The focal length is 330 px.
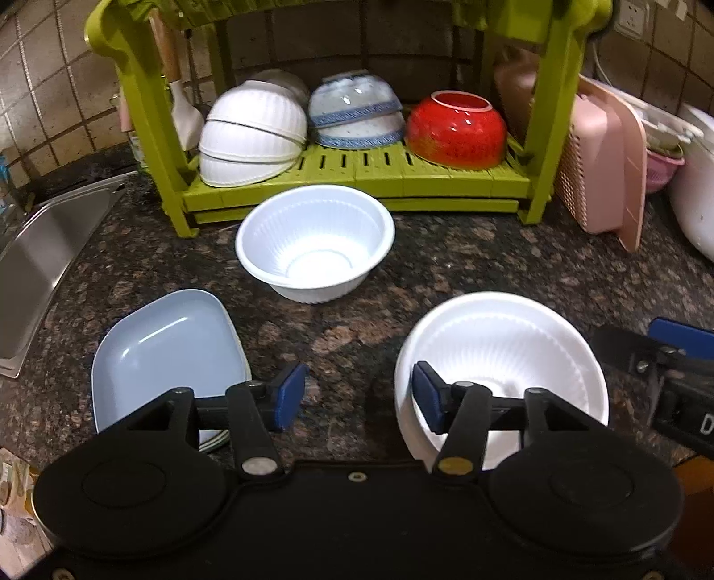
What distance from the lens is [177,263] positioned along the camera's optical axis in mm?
335

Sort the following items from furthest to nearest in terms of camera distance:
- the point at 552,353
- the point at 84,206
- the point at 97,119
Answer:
the point at 84,206
the point at 97,119
the point at 552,353

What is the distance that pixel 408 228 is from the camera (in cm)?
35.2

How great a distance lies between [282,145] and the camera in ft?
1.05

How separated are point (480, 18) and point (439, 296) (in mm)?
316

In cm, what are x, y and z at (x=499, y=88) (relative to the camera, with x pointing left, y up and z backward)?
(-21.0, 30.4, -40.0)

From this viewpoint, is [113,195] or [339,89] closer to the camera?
[339,89]

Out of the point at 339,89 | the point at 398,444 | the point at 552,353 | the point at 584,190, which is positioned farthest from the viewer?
the point at 339,89

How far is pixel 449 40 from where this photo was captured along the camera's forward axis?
0.43 meters

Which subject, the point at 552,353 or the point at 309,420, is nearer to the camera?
the point at 552,353

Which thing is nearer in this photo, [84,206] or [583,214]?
[583,214]

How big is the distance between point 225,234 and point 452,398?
33.2 centimetres

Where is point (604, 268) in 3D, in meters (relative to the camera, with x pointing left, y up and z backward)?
(-0.280, 0.025, -0.304)

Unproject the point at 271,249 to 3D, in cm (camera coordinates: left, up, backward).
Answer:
(8.0, 3.8, -29.7)

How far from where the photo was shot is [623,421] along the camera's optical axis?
0.634 ft

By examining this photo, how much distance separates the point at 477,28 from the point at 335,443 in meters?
0.44

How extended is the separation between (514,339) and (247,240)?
0.22 m

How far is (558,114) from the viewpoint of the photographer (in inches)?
9.58

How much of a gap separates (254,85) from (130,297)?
26.7 centimetres

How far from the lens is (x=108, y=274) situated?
1.088 ft

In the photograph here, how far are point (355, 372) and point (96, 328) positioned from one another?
0.29m

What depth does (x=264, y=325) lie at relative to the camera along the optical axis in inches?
10.85

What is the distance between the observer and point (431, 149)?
1.085 ft
